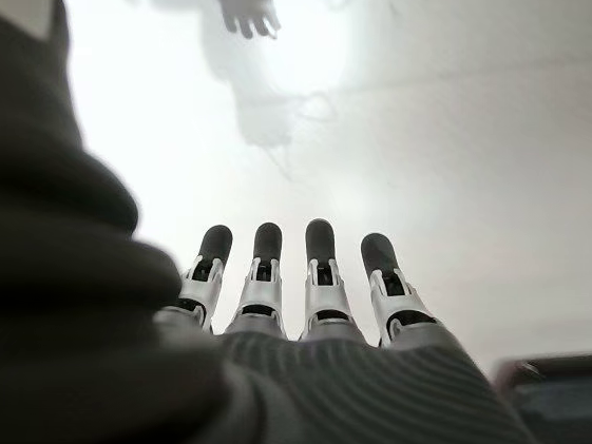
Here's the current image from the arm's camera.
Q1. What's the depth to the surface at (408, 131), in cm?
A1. Approximately 55.2 cm.

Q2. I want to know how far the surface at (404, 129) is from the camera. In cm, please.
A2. Approximately 54.9 cm.

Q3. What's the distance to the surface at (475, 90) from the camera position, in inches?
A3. Approximately 20.1 in.

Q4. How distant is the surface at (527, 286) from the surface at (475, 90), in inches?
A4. Approximately 18.2 in.

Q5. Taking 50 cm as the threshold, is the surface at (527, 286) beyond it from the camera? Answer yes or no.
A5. Yes.

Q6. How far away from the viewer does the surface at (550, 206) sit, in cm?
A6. Approximately 61.4 cm.

